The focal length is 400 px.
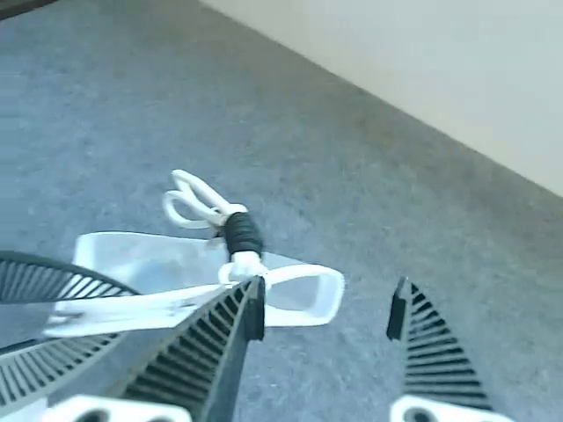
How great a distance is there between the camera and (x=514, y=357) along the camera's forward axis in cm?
34.9

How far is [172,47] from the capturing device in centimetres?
55.3

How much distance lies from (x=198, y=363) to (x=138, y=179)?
367 millimetres

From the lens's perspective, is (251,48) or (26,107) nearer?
(26,107)

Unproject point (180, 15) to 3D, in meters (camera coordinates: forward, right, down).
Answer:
(0.598, -0.167, -0.294)

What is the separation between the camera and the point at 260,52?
0.566m

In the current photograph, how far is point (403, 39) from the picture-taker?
47.6 centimetres

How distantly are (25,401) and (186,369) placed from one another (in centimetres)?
10.7

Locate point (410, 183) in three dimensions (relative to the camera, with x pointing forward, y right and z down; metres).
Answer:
(0.452, 0.135, -0.032)

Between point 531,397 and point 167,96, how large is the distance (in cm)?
49.4

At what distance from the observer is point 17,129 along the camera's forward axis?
0.446m

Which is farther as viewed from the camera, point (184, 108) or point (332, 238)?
point (184, 108)

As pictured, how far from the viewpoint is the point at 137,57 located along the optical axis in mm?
534

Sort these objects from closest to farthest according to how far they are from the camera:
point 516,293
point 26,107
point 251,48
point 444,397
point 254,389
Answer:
point 444,397
point 254,389
point 516,293
point 26,107
point 251,48

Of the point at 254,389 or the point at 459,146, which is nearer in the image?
the point at 254,389

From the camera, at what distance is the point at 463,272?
393 mm

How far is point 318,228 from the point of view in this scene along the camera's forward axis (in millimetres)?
406

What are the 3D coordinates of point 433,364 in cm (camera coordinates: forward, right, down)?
(8.3, 2.9, 3.2)

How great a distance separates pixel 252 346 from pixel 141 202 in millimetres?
186

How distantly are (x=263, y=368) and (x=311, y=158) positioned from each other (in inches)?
9.34

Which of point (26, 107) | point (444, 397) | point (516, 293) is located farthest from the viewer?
point (26, 107)

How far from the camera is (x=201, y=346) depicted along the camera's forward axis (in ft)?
0.306

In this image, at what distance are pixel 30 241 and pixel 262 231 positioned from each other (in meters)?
0.216
